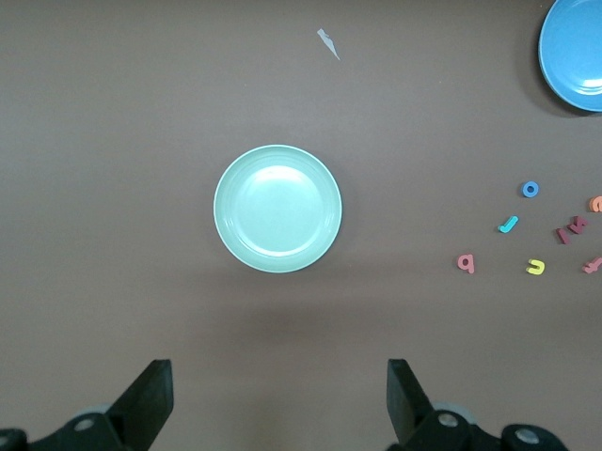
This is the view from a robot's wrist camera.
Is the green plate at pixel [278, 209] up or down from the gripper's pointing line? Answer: up
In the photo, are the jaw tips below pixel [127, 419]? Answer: no
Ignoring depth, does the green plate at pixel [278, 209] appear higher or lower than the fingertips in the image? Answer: higher
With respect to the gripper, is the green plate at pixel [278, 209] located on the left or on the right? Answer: left
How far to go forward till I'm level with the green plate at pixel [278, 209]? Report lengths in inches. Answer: 16.8 in
